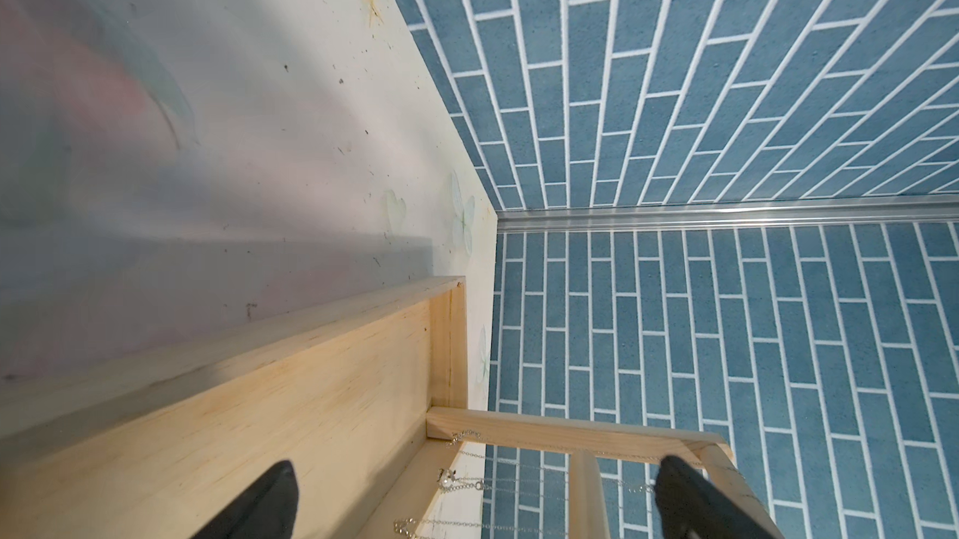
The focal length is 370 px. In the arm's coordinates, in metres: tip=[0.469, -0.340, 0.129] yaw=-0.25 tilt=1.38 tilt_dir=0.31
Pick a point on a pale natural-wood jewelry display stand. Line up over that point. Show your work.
Pale natural-wood jewelry display stand: pixel (51, 491)
Where the gripper would land: (169, 431)
Error right in the image: about -0.029 m
Error up in the image: about -0.004 m
Image right, in the arm's axes = (cos(yaw), sin(yaw)) = (cos(-0.25), sin(-0.25)) = (0.969, -0.247)
Image up, in the arm's axes = (-sin(yaw), cos(yaw)) = (0.247, 0.969)
Move = error right * image right + error up * image up = -0.029 * (0.969, -0.247) + (-0.004) * (0.247, 0.969) = (-0.029, 0.003) m
New position = tip + move = (0.469, -0.340) + (-0.029, 0.003) = (0.440, -0.337) m
Length of the move = sqrt((-0.029)^2 + 0.003^2) = 0.029 m
Lined up to begin with (within 0.02 m)? 0.029 >= 0.02, so no
